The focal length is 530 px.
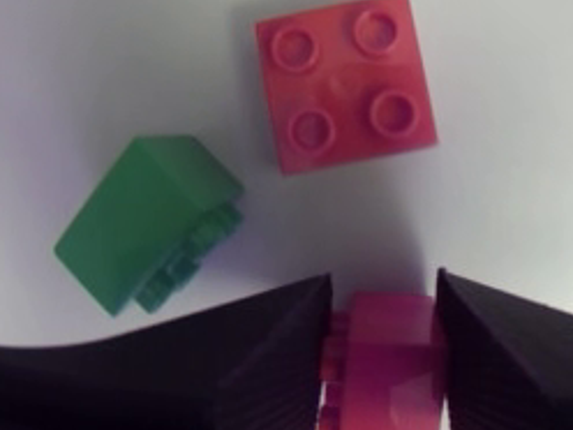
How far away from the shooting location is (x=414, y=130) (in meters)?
0.10

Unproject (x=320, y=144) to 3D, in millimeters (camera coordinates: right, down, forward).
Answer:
(6, -14, 101)

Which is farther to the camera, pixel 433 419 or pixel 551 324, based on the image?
pixel 433 419

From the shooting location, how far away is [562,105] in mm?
109

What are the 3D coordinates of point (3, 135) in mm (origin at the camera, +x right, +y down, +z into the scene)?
(-82, -20, 135)

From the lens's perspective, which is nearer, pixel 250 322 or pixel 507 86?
pixel 250 322

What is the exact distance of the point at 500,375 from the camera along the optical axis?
60 millimetres

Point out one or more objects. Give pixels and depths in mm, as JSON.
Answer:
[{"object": "pinkish-red brick", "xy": [382, 396], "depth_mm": 91}, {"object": "tilted green brick", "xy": [149, 223], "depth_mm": 98}, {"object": "red brick", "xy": [345, 82], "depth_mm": 98}]

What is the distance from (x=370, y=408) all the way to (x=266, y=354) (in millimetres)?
37

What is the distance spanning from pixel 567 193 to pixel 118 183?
0.10 m

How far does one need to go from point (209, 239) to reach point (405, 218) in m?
0.04

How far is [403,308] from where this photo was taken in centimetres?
10.4

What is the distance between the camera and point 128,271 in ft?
0.33

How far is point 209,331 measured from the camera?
0.228ft

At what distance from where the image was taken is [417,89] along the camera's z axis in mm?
97

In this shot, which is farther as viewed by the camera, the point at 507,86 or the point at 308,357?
the point at 507,86

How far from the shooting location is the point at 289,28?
0.318 ft
